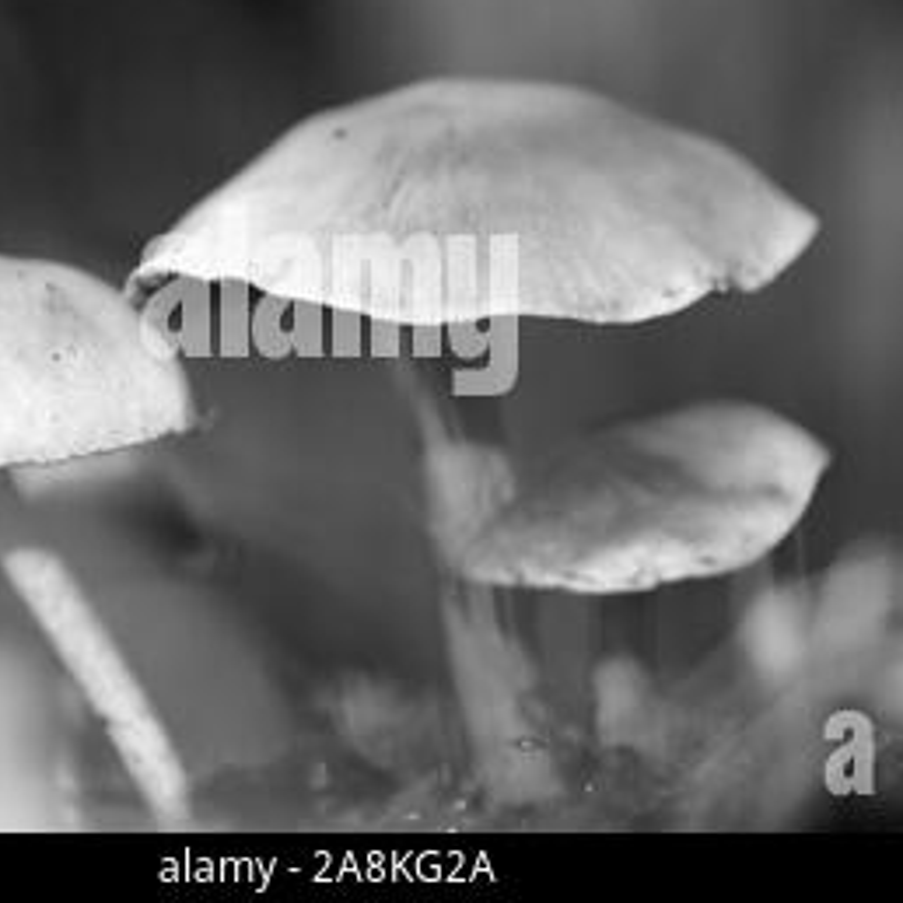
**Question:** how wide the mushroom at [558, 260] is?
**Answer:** 4.6 centimetres

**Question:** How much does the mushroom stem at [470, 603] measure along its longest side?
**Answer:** 3.1 centimetres

